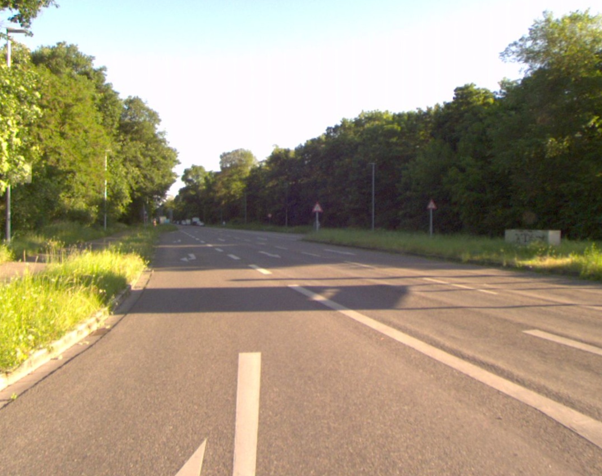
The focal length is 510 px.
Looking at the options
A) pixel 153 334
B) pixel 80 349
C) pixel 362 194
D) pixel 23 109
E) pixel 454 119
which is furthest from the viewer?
pixel 362 194

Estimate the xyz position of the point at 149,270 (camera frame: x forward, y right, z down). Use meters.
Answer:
(17.75, -5.18, 1.11)

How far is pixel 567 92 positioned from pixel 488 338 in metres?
40.0

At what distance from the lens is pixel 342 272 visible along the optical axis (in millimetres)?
16061

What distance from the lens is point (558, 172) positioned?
34872mm

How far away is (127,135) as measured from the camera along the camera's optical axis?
72078mm

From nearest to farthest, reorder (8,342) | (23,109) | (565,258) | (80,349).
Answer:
(8,342), (80,349), (565,258), (23,109)

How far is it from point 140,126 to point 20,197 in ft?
175

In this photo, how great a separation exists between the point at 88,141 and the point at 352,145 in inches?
1346

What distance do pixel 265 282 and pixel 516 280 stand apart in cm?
659

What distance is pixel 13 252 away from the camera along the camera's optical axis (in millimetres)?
17894

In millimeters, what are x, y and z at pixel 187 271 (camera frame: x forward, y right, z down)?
(17089, -3710, 1098)

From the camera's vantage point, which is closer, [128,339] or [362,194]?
[128,339]

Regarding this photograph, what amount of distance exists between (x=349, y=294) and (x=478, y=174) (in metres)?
35.4

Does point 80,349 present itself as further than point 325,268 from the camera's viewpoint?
No

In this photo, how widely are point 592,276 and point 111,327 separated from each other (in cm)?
1109

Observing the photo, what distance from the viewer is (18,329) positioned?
6.69m

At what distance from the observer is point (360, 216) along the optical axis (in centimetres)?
6559

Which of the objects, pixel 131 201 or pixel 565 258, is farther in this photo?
pixel 131 201

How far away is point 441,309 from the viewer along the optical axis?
9375mm

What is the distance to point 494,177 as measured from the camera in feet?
143

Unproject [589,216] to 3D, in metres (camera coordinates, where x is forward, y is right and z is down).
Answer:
(32.52, 18.51, -1.35)

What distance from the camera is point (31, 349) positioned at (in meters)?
6.33
